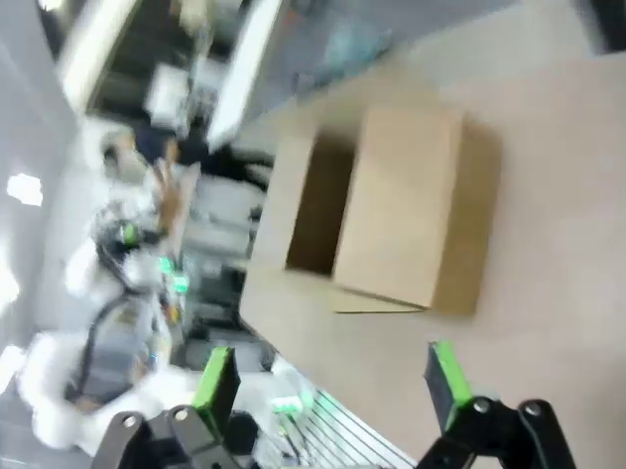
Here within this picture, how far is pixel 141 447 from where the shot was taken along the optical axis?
8.1cm

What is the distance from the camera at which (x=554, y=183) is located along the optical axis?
36.8 centimetres

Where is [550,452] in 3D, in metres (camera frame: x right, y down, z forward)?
(0.061, 0.054, 0.065)

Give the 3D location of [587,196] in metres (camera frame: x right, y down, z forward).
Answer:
(0.309, -0.045, 0.324)

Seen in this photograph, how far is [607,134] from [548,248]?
0.157 metres

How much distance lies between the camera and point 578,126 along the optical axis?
1.113ft

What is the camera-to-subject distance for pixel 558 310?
339 millimetres

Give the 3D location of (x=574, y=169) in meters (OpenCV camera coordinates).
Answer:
(0.307, -0.079, 0.343)

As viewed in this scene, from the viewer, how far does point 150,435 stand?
0.086m

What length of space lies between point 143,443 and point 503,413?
10.4cm

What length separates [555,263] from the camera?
0.354m

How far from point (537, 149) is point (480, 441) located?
1.413ft

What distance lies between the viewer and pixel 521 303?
38.6 cm

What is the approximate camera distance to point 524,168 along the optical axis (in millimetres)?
411

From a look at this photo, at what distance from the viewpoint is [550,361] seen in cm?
33.2
